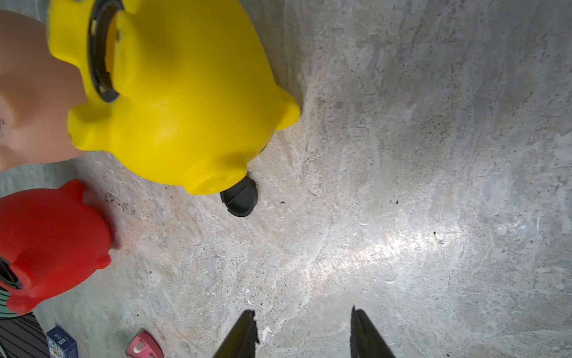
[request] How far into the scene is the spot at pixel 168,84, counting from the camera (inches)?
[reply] 4.1
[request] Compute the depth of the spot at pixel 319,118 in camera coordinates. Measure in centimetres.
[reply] 17.6
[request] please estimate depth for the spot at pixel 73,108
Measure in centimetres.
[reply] 12.8
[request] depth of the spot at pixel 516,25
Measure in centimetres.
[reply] 12.2
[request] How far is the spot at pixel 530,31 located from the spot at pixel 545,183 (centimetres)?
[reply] 7.8
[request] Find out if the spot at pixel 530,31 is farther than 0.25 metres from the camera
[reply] No.
